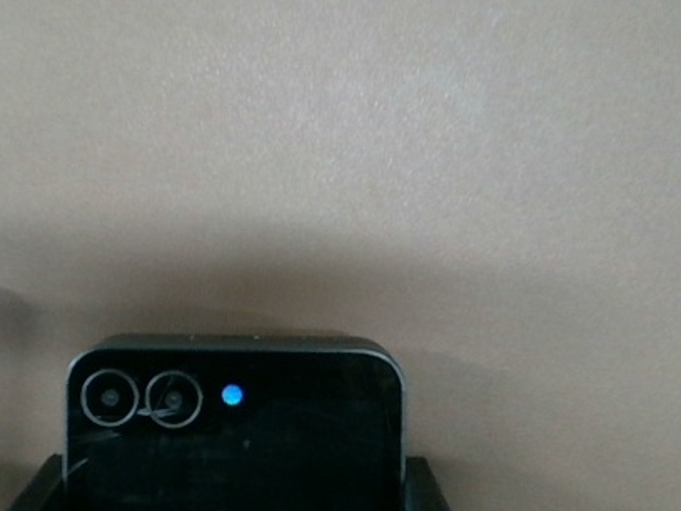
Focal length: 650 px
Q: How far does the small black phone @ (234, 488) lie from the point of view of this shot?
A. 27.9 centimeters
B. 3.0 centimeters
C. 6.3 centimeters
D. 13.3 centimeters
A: D
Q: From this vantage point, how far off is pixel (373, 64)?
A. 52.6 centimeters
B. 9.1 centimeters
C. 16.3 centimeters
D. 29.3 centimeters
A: C
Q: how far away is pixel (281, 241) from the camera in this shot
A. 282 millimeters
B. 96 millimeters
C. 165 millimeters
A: C
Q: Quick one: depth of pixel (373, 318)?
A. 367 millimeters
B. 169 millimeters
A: B
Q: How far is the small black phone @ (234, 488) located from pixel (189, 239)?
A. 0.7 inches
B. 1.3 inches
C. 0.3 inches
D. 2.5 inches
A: D
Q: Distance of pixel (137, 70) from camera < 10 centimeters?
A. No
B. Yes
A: A
